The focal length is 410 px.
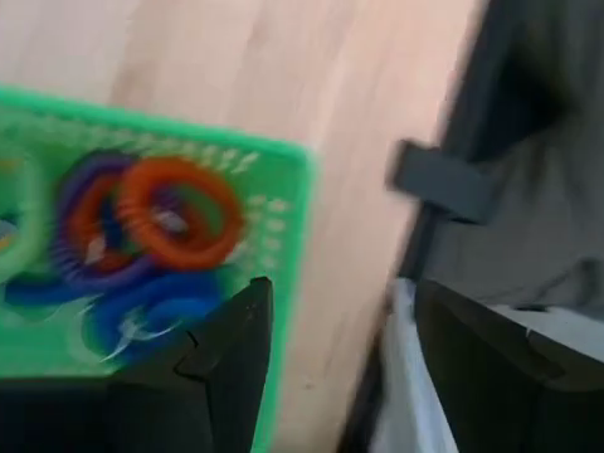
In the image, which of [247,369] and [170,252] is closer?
[247,369]

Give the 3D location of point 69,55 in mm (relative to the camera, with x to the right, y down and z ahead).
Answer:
(-89, -66, 158)

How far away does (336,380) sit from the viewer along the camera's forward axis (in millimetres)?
206

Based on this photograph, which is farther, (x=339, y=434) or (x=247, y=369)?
(x=339, y=434)

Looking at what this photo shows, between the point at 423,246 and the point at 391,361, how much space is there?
0.197 ft

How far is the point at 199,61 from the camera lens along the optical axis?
0.561 feet

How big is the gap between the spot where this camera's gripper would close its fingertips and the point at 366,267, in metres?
0.10

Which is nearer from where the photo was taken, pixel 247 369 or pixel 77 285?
pixel 247 369

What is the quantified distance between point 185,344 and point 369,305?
0.15 m

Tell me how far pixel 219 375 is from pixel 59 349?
0.453 ft

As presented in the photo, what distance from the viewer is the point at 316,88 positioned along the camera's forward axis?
0.610 ft

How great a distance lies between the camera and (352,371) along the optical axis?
8.18 inches

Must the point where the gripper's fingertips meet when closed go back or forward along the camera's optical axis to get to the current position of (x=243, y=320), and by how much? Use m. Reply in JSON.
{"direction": "back", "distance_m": 0.029}

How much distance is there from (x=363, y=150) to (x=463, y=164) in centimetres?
5.4

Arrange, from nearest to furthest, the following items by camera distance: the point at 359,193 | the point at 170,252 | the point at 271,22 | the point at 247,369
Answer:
the point at 247,369, the point at 170,252, the point at 271,22, the point at 359,193

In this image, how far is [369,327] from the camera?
0.679 ft

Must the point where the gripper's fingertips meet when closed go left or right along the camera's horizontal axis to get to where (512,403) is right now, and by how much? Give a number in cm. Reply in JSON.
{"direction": "right", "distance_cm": 2.1}

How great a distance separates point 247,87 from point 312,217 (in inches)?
2.55

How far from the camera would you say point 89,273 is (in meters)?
0.15

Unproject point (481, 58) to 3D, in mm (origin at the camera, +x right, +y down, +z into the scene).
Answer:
(92, -86, 207)

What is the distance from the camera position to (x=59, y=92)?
15.9 cm

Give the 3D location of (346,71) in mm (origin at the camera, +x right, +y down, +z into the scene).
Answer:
(21, -72, 189)

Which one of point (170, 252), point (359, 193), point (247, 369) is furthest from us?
point (359, 193)

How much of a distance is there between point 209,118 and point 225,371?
13.1 cm

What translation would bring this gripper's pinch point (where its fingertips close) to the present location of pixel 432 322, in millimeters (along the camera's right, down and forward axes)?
(17, 2, -18)

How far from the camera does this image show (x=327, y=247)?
0.645ft

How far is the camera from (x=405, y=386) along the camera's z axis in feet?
0.55
